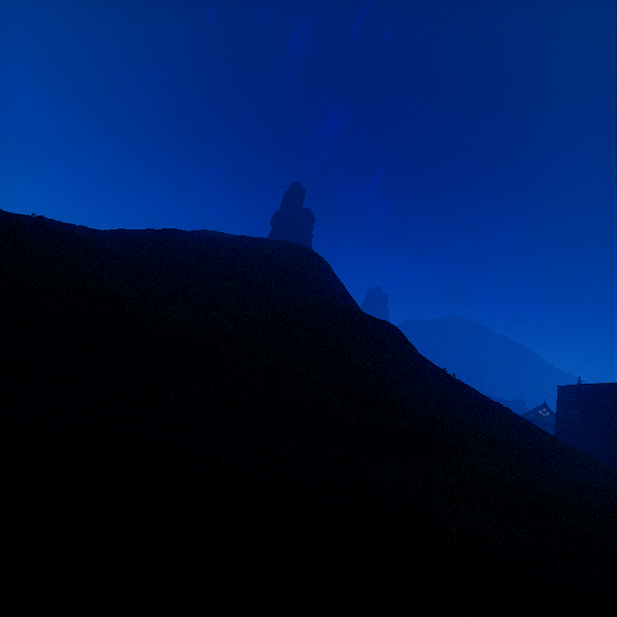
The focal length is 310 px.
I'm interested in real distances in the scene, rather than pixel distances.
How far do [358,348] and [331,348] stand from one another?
2974 millimetres

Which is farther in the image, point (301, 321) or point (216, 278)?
point (216, 278)

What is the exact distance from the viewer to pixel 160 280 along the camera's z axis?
25.1 metres

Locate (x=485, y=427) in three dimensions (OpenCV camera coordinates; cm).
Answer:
(1463, 985, 2552)

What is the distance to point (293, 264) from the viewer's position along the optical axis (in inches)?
1633

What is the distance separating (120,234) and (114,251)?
10.5 m

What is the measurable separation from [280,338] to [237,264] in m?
15.8

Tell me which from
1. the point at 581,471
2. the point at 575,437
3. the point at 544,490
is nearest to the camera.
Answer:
the point at 544,490

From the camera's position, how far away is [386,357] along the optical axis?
91.0 ft

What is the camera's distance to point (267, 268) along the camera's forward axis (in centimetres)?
3691

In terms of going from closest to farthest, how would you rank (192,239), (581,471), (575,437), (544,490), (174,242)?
(544,490)
(581,471)
(174,242)
(192,239)
(575,437)

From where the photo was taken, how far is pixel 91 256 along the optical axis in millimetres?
21531

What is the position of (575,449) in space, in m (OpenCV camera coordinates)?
(24.60, 13.03, 28.47)

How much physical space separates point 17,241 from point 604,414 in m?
61.2

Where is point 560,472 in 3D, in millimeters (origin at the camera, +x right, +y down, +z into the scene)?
(18706, 12196, 22891)

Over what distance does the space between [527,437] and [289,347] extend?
24.0m

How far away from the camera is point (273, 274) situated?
120ft

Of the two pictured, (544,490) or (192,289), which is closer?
(544,490)

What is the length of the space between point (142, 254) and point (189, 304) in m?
9.67

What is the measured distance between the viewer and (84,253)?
2133 centimetres

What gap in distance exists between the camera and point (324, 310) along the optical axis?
28.3 meters

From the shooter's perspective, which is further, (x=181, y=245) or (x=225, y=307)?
(x=181, y=245)

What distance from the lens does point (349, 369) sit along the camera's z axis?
2056cm
